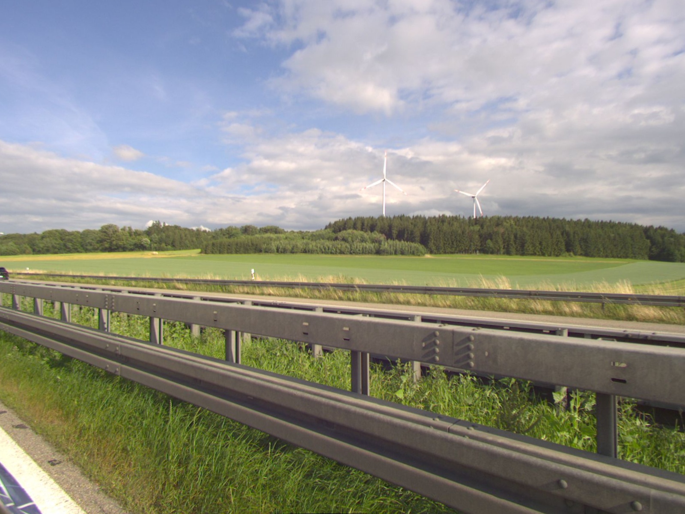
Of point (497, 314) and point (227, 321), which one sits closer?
point (227, 321)

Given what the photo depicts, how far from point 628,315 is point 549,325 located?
345 cm

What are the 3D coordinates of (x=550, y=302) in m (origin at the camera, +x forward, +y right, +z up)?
(14.61, 7.00, -1.47)

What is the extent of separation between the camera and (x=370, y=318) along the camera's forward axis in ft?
42.9

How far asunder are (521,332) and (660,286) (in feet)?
21.2

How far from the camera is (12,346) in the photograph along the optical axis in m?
6.31

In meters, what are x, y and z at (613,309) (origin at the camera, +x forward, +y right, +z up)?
(13.37, 8.30, -1.58)

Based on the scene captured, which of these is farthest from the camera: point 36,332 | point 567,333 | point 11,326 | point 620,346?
point 567,333

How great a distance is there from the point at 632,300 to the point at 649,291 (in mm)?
2009

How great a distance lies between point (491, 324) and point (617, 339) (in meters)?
2.93

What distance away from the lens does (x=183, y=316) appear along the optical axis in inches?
561

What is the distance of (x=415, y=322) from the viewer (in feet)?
40.4

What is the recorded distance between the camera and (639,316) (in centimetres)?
1273

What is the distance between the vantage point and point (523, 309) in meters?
14.8

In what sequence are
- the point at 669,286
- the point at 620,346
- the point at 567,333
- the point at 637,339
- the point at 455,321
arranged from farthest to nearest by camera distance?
the point at 669,286, the point at 455,321, the point at 567,333, the point at 637,339, the point at 620,346

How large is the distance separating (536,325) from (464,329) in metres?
2.18

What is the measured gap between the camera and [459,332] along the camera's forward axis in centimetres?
1045

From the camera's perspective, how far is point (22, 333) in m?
5.83

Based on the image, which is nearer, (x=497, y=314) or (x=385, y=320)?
(x=385, y=320)

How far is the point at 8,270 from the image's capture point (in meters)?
40.6

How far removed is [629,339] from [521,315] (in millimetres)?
4605

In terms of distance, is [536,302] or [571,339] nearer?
[571,339]

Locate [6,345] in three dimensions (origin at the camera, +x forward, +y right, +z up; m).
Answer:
(6.34, -5.11, -1.31)
